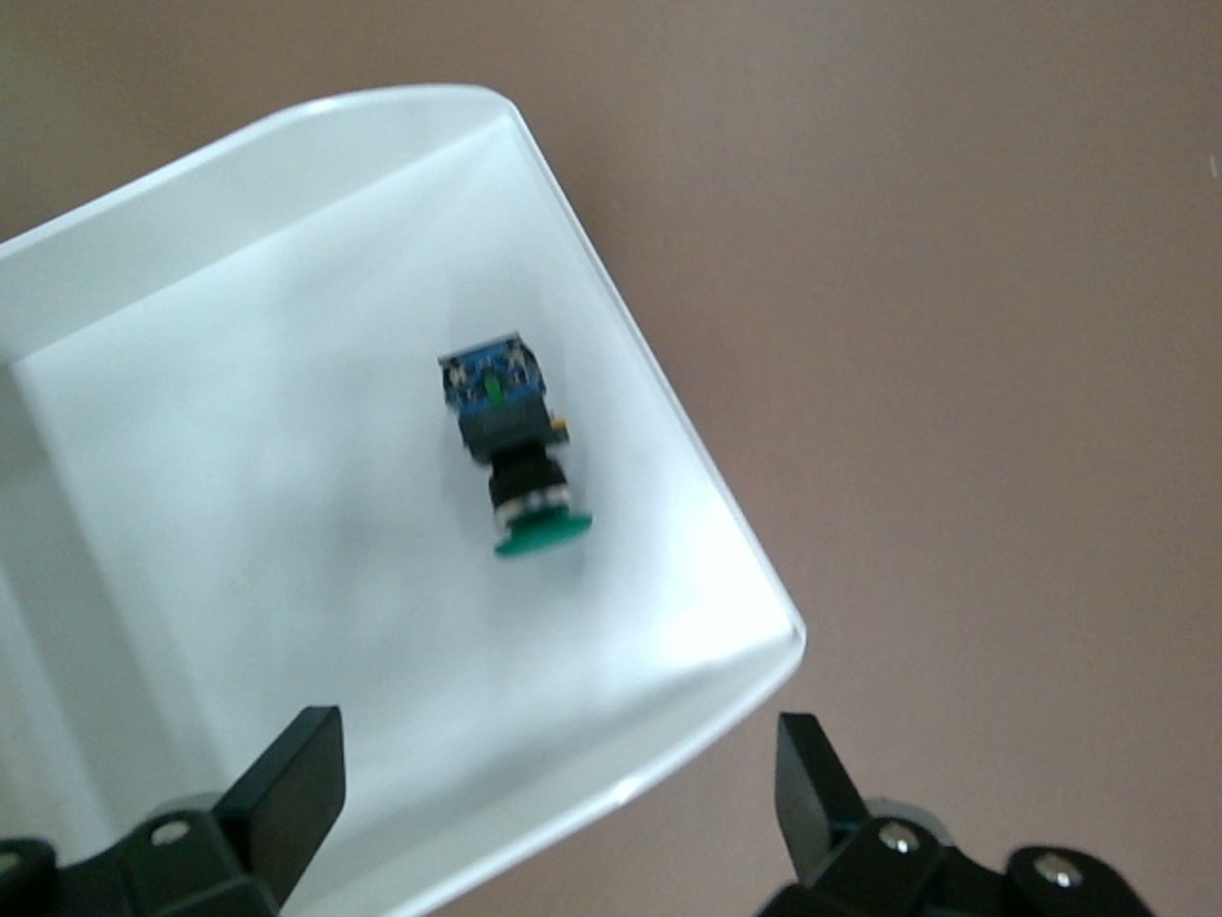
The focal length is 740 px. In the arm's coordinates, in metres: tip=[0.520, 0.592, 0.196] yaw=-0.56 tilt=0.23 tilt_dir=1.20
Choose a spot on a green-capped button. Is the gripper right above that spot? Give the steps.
Green-capped button: pixel (512, 453)
Spot straight below the gripper: (603, 642)
Gap right in the image ≈ -0.033 m
Gap up in the image ≈ 0.077 m
Image right, in the arm's axes = (cos(yaw), sin(yaw)) = (cos(-0.56), sin(-0.56)) = (0.847, -0.531)
Image up, in the arm's axes = (-sin(yaw), cos(yaw)) = (0.531, 0.847)
Move = gap right × image right + gap up × image up = -0.033 × (0.847, -0.531) + 0.077 × (0.531, 0.847) = (0.013, 0.083) m
New position = tip + move = (0.520, 0.592) + (0.013, 0.083) = (0.533, 0.675) m
Length of the move = √(0.013² + 0.083²) = 0.084 m
Lined up (within 0.02 m)? 0.084 ≥ 0.02, so no
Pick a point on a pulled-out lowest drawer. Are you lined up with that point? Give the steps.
Pulled-out lowest drawer: pixel (231, 480)
Spot straight below the gripper: (603, 642)
Gap right in the image ≈ -0.161 m
Gap up in the image ≈ 0.070 m
Image right, in the arm's axes = (cos(yaw), sin(yaw)) = (cos(-0.56), sin(-0.56)) = (0.847, -0.531)
Image up, in the arm's axes = (-sin(yaw), cos(yaw)) = (0.531, 0.847)
Move = gap right × image right + gap up × image up = -0.161 × (0.847, -0.531) + 0.070 × (0.531, 0.847) = (-0.099, 0.145) m
New position = tip + move = (0.520, 0.592) + (-0.099, 0.145) = (0.421, 0.737) m
Length of the move = √((-0.099)² + 0.145²) = 0.176 m
Lined up (within 0.02 m)? 0.176 ≥ 0.02, so no
